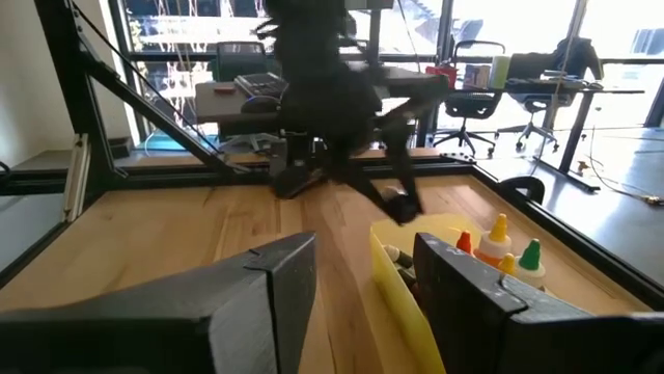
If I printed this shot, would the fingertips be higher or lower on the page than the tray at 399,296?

higher

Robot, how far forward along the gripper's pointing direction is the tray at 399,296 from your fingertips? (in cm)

16.9cm

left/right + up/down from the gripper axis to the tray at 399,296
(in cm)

right by 4.8cm, down by 15.5cm

